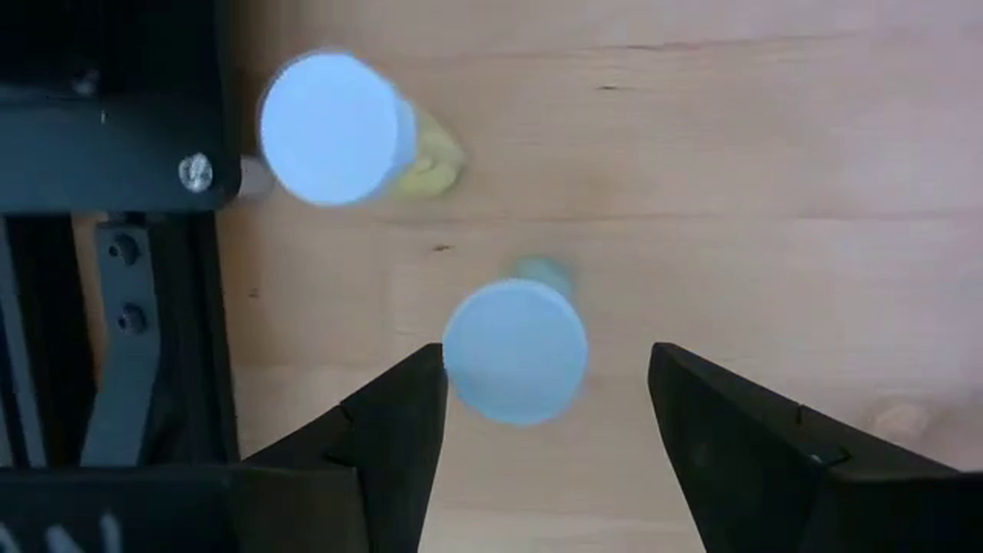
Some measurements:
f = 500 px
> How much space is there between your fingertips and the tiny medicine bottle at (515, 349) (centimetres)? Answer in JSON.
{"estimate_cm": 2.3}
